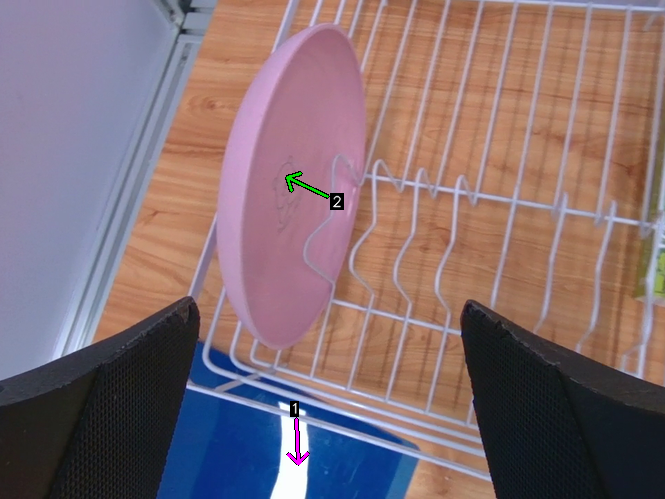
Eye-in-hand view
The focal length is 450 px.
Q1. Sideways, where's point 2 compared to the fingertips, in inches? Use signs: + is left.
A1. 1.1

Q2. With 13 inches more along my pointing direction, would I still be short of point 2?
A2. no

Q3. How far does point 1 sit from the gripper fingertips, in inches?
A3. 9.7

